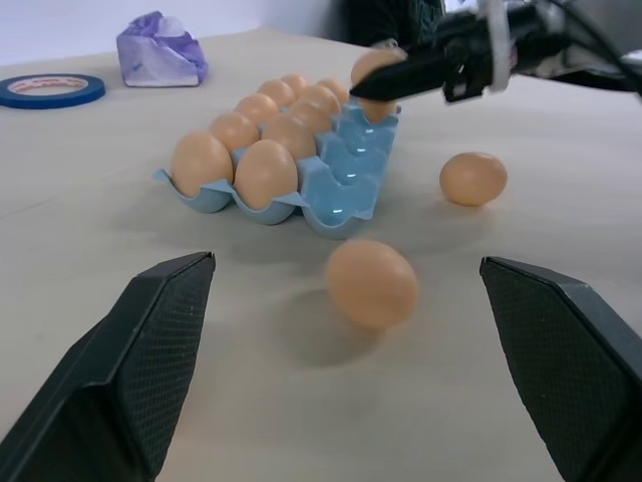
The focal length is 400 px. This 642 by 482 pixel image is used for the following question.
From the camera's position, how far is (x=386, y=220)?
28.5 centimetres

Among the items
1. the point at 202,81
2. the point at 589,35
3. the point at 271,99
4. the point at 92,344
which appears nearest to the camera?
the point at 92,344

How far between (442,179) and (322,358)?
0.642 ft

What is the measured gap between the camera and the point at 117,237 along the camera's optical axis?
0.246 m

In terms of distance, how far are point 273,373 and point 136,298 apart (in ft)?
0.359

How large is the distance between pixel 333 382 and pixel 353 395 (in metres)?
0.010

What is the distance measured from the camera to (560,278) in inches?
3.05

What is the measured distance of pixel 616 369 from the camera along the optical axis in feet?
0.194

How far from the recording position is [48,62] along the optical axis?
0.562 m

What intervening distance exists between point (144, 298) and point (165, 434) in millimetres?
25

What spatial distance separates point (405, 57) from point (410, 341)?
20.4cm

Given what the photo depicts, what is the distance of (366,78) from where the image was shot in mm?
291

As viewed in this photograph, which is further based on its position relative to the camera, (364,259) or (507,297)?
(364,259)

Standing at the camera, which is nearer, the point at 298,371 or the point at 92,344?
the point at 92,344

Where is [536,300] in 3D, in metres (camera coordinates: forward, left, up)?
(0.078, -0.043, -0.011)

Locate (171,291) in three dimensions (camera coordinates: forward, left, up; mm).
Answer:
(74, 28, -9)

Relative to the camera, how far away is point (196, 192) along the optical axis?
0.858ft

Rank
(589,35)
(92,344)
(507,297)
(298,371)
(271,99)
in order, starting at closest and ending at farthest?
(92,344) < (507,297) < (298,371) < (589,35) < (271,99)

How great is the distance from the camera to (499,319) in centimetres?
9.4

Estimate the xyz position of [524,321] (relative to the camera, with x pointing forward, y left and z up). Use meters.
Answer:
(0.081, -0.043, -0.016)

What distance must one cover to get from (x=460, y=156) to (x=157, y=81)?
40.1 centimetres

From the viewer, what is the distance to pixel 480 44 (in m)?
0.254

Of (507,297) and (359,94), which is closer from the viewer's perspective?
(507,297)
